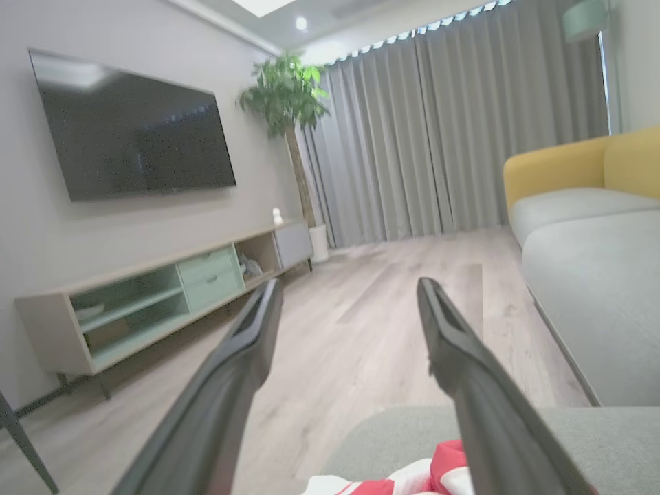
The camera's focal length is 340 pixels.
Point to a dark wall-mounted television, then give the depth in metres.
(134, 135), 1.99m
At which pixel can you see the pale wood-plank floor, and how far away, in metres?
(360, 331), 1.59m
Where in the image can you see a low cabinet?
(182, 288)
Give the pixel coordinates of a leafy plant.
(282, 89)
